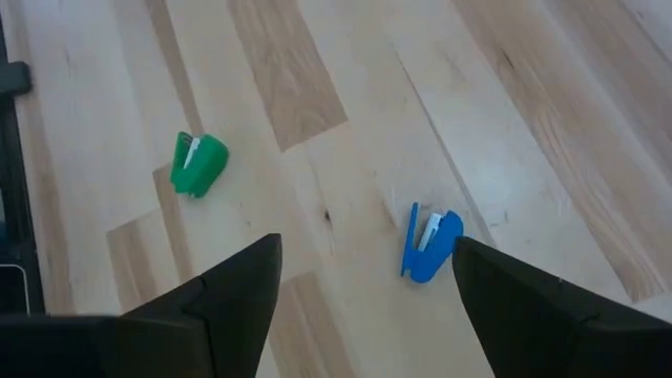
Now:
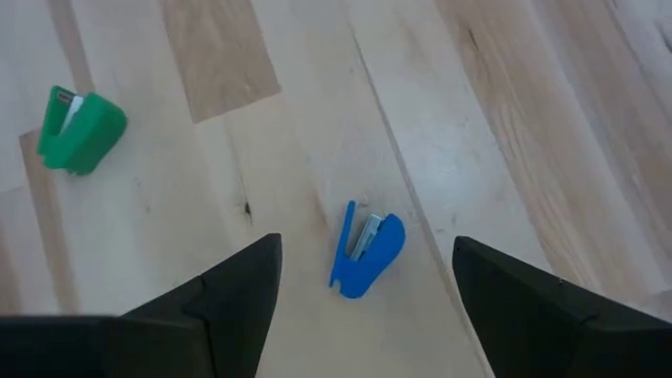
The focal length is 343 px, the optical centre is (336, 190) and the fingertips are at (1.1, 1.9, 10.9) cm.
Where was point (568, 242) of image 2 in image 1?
[618, 229]
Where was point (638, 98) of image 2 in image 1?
out of view
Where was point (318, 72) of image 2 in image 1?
[378, 103]
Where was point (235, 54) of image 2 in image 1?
[310, 95]
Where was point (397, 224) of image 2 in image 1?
[456, 219]
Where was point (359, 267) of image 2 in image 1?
[425, 257]
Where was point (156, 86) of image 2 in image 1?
[250, 125]
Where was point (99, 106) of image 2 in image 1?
[212, 144]
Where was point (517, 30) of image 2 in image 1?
[548, 49]
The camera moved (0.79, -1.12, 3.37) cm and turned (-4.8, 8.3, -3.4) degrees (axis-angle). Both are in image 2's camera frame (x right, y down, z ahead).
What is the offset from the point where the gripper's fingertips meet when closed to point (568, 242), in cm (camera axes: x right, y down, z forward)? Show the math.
Match in image 1: (618, 229)
Lens distortion: small
With the camera's turn undone = (618, 229) rotated by (4.8, -8.3, 3.4) degrees = (540, 211)
Disparity in y = 211 − 242 = -31 px
Pixels from centre = 211 − 190 = 21 px
Depth = (focal length × move down − pixels from centre × move ahead) ÷ disparity = (343 × (-1.12) − 21 × 3.37) ÷ (-31) = (-384.16 − 70.77) ÷ (-31) = -454.93 ÷ (-31) = 14.7 cm
Right of the camera ≈ 10.1 cm
Down from the camera ≈ 2.2 cm
Offset = (right, down, depth) − fingertips = (10.1, 2.2, 14.7) − (1.1, 1.9, 10.9) = (9.0, 0.3, 3.8) cm
If I closed now, would that point be between the fingertips? no
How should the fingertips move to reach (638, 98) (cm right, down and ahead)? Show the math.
Match in image 1: out of view, so can't triangulate
Estimated depth ≈ 15.7 cm
Right of the camera ≈ 14.0 cm
Down from the camera ≈ -4.3 cm
Offset = (right, down, depth) − fingertips = (14.0, -4.3, 15.7) − (1.1, 1.9, 10.9) = (12.9, -6.2, 4.8) cm
If I closed now, would that point be between the fingertips? no
